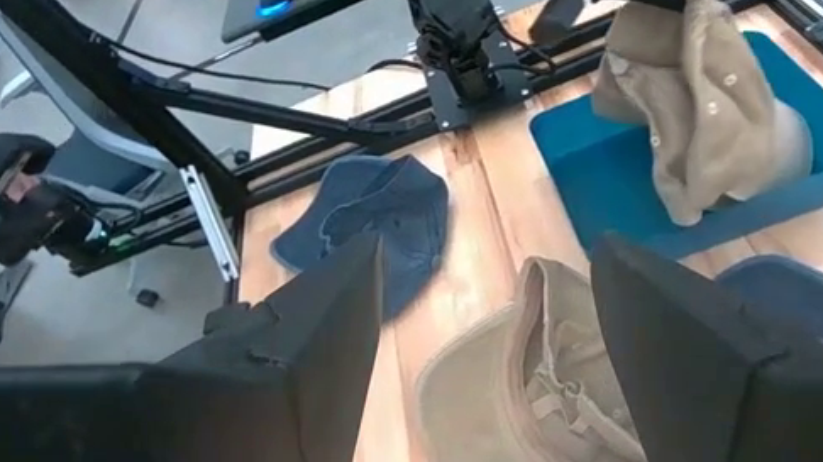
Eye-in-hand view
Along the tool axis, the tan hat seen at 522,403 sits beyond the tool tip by 27.2 cm.
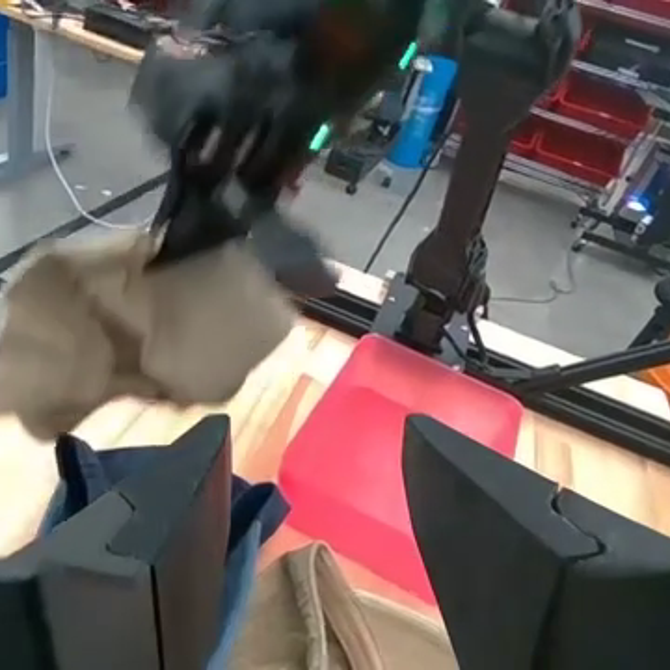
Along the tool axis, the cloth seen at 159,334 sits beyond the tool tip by 26.8 cm.
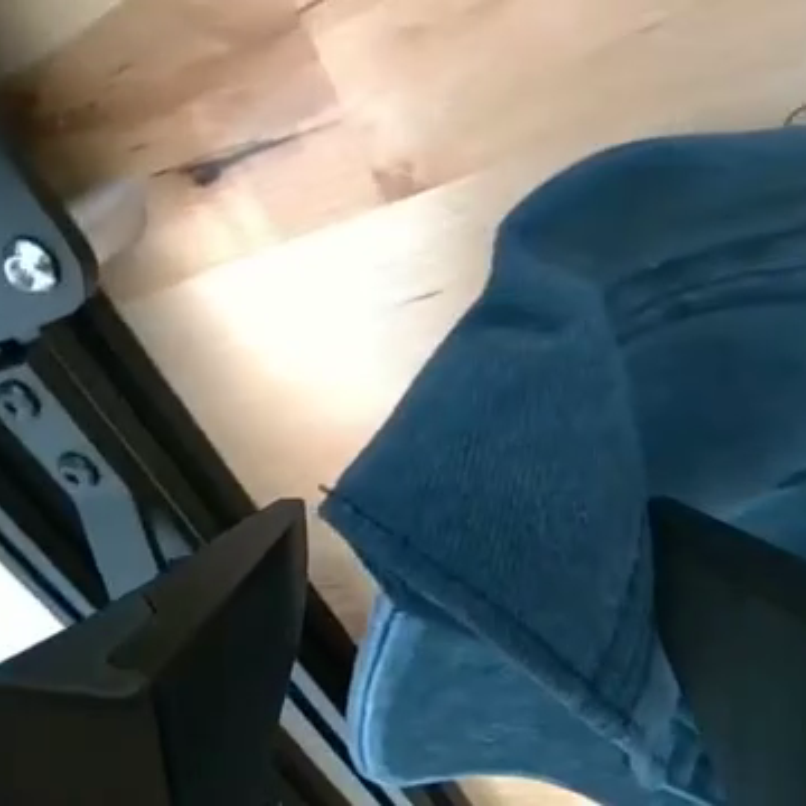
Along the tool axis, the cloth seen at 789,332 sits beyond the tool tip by 2.4 cm.
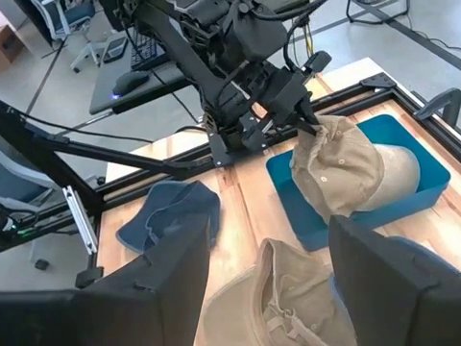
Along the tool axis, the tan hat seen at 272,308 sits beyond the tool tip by 27.8 cm.
